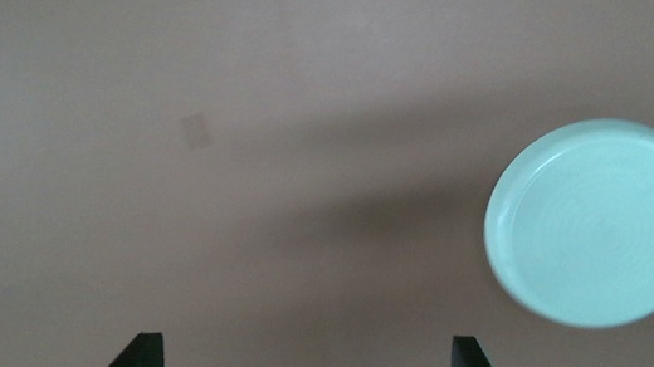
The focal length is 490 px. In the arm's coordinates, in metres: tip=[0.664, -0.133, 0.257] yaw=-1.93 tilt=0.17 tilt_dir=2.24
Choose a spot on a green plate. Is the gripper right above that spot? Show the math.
Green plate: pixel (598, 221)
Where the gripper would land: (356, 157)
Gap right in the picture: about 0.209 m
Gap up in the picture: about -0.051 m
Picture right, in the arm's axes = (cos(yaw), sin(yaw)) = (cos(-1.93), sin(-1.93)) = (-0.352, -0.936)
Picture up, in the arm's axes = (-sin(yaw), cos(yaw)) = (0.936, -0.352)
Move = gap right * picture right + gap up * picture up = 0.209 * (-0.352, -0.936) + (-0.051) * (0.936, -0.352) = (-0.121, -0.178) m
Target = tip + move = (0.664, -0.133) + (-0.121, -0.178) = (0.543, -0.311) m
Length of the move = sqrt((-0.121)^2 + (-0.178)^2) = 0.215 m
Lined up (within 0.02 m)? 0.215 >= 0.02, so no
